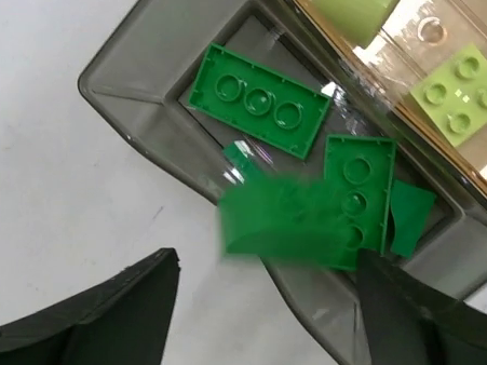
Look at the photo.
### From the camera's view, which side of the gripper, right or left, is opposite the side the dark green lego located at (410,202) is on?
left

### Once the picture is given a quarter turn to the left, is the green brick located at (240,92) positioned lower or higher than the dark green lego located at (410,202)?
lower

